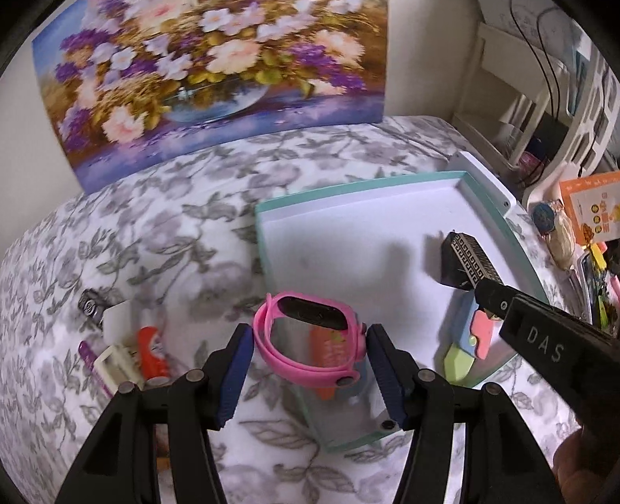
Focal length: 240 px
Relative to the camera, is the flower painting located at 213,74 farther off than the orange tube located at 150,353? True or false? true
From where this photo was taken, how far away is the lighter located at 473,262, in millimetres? 155 mm
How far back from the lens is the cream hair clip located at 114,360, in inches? 6.2 in
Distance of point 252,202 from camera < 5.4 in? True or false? false
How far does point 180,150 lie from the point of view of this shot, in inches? 13.4 in
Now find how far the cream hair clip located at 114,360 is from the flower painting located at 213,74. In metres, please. 0.382 m
